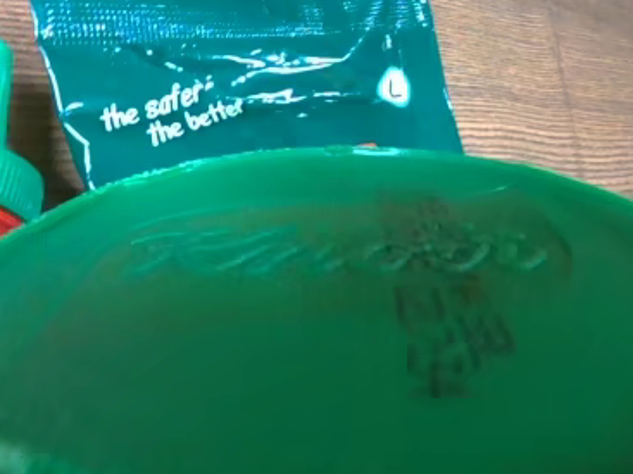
From the viewpoint, the surface at (x=551, y=35) is farther than the surface at (x=80, y=149) by approximately 14.1 centimetres.
From the viewpoint, the surface at (x=468, y=92) is farther than the surface at (x=116, y=47) by approximately 9.3 centimetres.
As far as I can tell, the surface at (x=128, y=80) is 15.0 centimetres from the camera.
